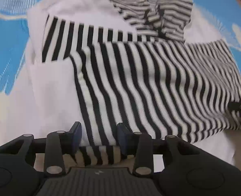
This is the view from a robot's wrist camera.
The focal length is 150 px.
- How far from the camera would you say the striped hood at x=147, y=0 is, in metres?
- ~0.298 metres
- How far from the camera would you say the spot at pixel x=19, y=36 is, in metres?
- ~0.198 metres
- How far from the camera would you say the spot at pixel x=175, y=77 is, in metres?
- ~0.226 metres
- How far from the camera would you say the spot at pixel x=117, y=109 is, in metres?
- ~0.187 metres
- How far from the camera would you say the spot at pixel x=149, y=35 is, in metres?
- ~0.264 metres
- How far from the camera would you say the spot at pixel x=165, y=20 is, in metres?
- ~0.283 metres
